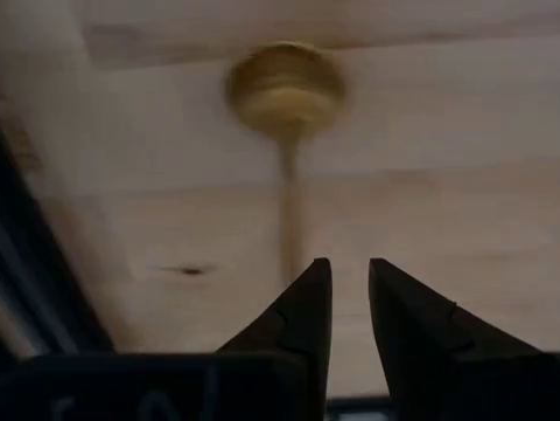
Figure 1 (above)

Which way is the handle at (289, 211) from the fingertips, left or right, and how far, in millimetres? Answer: Left: 23mm
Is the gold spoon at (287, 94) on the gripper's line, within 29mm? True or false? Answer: False
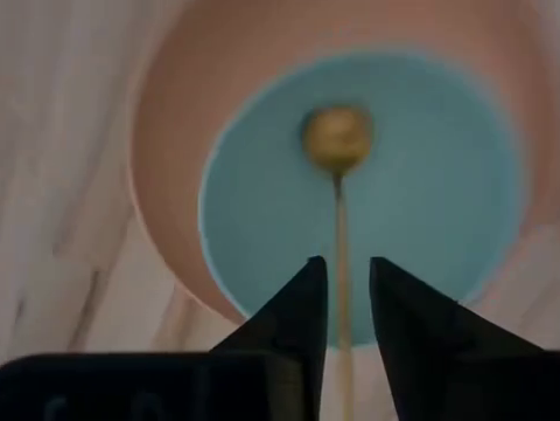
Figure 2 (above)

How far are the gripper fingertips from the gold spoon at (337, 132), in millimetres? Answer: 104mm
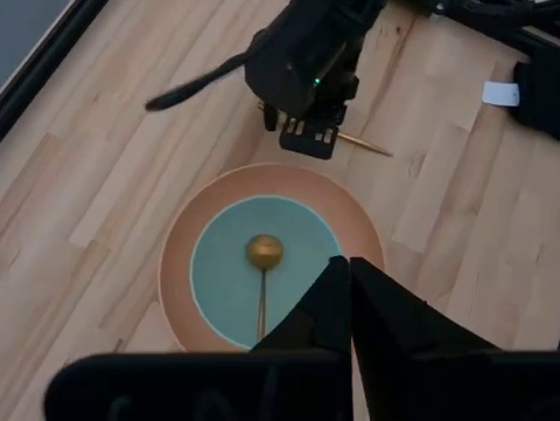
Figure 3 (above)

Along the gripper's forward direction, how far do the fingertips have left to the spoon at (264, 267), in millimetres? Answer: 284mm
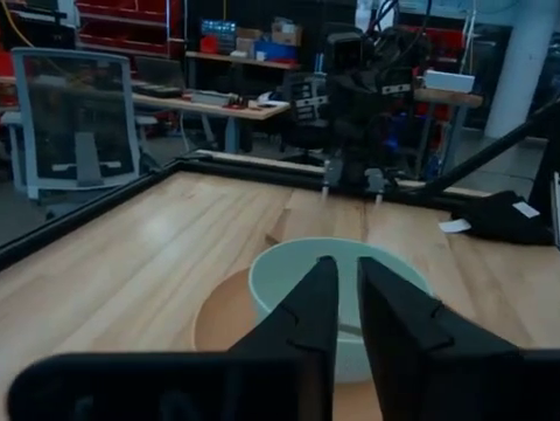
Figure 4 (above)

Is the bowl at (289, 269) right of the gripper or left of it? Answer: Left
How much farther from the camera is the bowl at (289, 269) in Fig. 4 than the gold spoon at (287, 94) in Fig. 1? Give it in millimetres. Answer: 221mm
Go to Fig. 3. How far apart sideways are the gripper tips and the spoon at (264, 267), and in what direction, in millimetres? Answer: Left: 70mm
